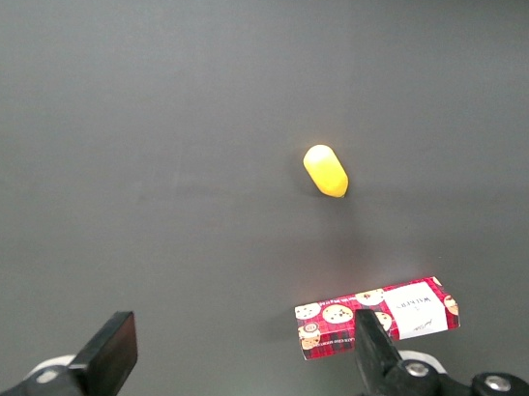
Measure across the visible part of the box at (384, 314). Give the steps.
Physical span ≈ 25.3 cm
Endpoints: (299, 333), (453, 300)
Span in pixels = √((453 - 299)² + (333 - 300)²) = 157 px
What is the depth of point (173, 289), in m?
0.623
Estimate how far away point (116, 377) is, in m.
0.123
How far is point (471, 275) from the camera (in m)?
0.618
